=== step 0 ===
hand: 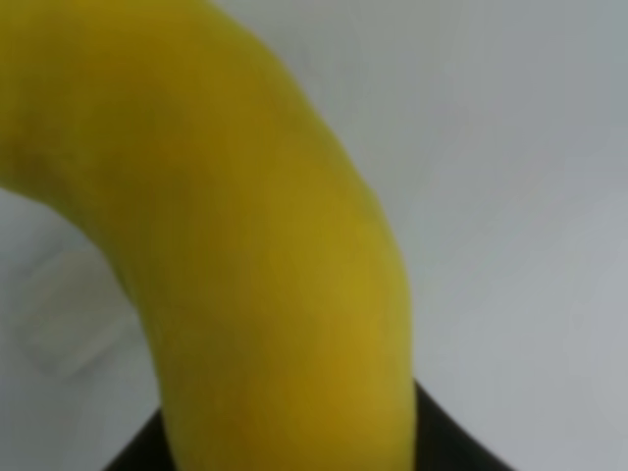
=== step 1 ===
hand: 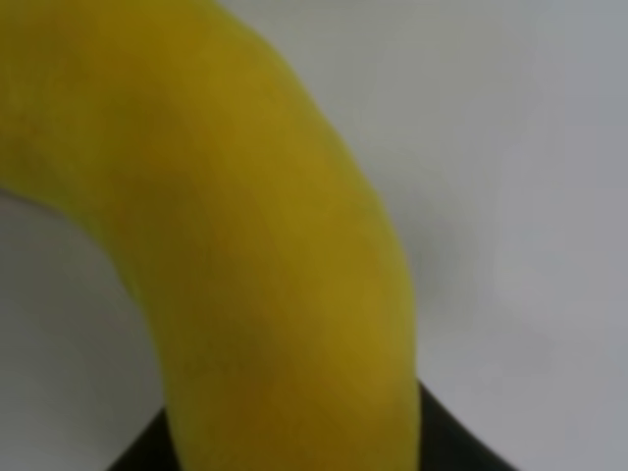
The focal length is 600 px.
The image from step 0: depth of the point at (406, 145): 322 millimeters
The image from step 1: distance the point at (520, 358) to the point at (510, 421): 18 millimeters
